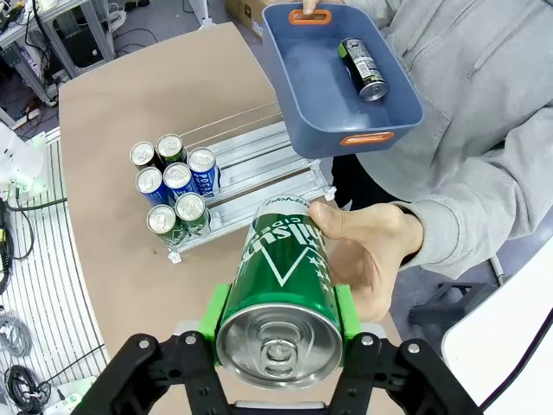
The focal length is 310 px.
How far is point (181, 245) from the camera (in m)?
0.615
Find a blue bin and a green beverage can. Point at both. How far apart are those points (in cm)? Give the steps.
Blue bin: pixel (329, 121), depth ≈ 47.5 cm
Green beverage can: pixel (279, 339), depth ≈ 10.1 cm
Offset across the image ≈ 21.0 cm
Depth offset = 47.5 − 10.1 = 37.4 cm
Straight-line distance = √(offset across the image² + depth offset²) = √(21.0² + 37.4²) = 42.9 cm
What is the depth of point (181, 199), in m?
0.522
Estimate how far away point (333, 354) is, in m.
0.104
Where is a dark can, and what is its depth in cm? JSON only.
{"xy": [369, 82], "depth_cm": 44.8}
